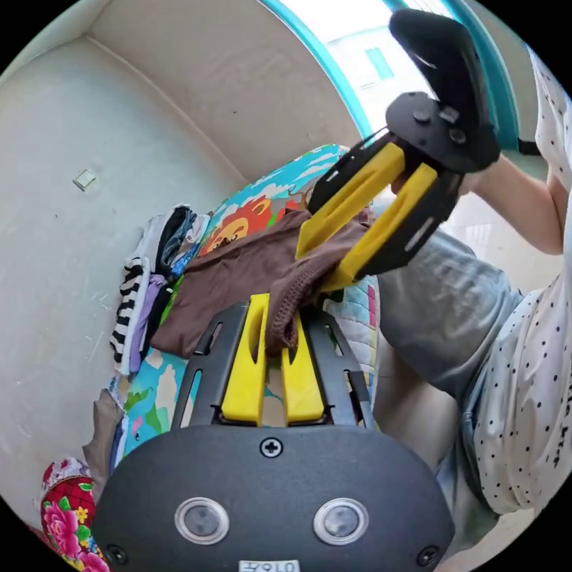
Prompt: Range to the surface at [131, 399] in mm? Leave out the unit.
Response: 589

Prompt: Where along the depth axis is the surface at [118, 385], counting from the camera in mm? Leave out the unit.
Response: 772

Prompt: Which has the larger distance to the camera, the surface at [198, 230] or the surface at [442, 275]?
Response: surface at [198, 230]

